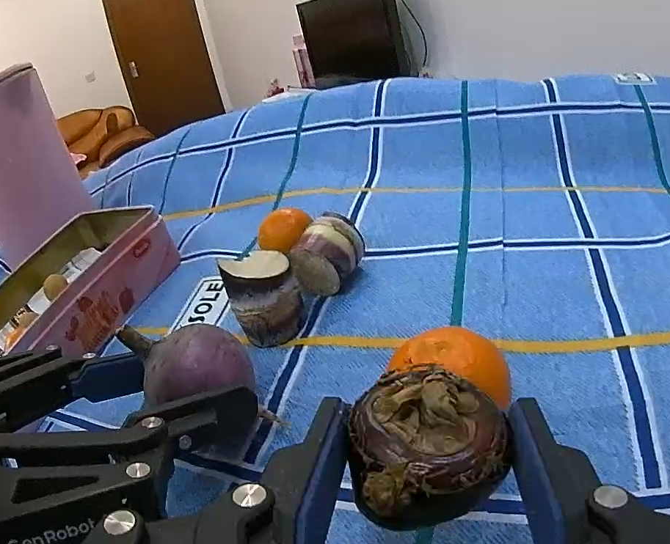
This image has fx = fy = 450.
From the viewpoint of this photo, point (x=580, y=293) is 0.20 m away.
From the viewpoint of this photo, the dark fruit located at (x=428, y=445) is 0.10 m away.
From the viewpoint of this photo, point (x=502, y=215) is 0.27 m away.
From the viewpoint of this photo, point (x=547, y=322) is 0.19 m away.
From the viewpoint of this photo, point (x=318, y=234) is 0.25 m away.
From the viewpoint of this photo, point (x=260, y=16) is 2.82 m away.
